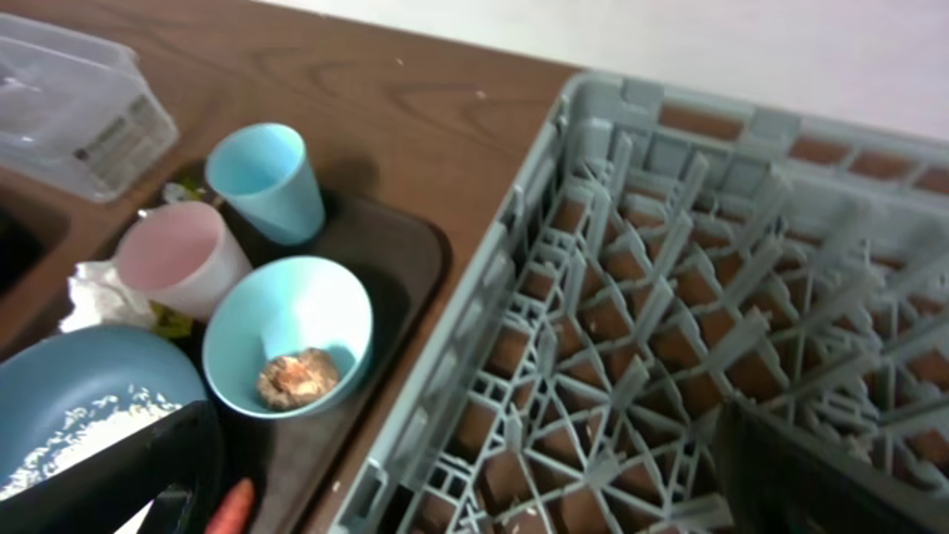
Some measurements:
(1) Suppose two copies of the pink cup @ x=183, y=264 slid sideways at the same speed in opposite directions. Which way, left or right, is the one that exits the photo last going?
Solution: Right.
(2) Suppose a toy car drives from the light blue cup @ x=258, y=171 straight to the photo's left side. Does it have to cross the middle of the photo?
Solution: No.
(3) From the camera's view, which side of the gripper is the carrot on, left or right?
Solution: Left.
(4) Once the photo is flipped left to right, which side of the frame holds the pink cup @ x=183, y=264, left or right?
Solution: Right.
